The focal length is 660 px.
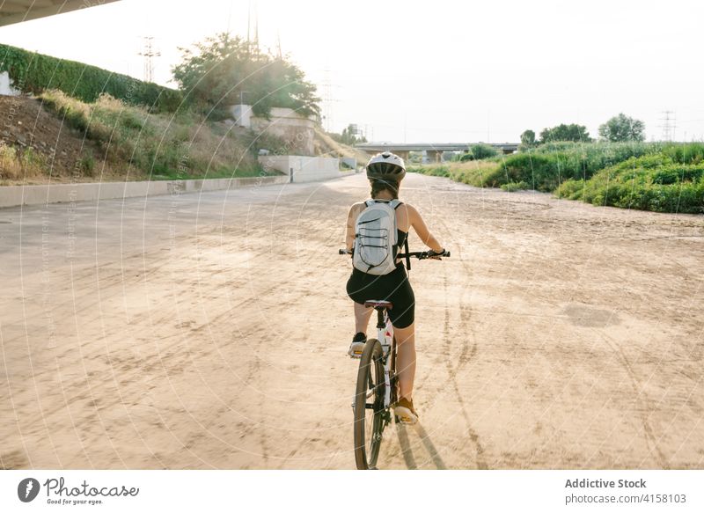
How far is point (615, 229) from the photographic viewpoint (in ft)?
53.0

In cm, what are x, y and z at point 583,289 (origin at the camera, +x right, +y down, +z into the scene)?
(305, 43, 871)

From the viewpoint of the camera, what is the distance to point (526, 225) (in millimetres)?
17141

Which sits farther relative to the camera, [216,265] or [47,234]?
[47,234]

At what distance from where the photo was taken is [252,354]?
18.5ft

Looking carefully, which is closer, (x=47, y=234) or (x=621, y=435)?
(x=621, y=435)

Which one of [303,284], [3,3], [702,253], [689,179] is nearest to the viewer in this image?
[303,284]

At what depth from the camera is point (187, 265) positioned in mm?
9789

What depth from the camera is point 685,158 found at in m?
24.4

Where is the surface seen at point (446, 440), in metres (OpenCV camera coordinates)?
(0.57, 1.10, 3.95)

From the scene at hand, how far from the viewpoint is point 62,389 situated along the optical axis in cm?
464

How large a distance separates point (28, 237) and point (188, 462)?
9.62m

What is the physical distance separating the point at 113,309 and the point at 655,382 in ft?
17.3

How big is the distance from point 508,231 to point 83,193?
12958 mm

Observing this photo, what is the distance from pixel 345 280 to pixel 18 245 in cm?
556

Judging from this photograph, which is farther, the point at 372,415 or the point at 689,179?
the point at 689,179

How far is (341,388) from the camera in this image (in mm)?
4820

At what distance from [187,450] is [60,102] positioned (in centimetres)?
2612

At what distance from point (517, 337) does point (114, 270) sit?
5.65 m

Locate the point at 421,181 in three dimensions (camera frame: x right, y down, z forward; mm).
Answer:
(5557, -5941, 52375)

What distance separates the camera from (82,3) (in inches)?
647

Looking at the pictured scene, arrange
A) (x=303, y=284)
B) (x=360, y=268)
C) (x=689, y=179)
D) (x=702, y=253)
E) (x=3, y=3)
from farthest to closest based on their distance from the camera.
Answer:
1. (x=689, y=179)
2. (x=3, y=3)
3. (x=702, y=253)
4. (x=303, y=284)
5. (x=360, y=268)

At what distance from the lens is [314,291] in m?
8.29
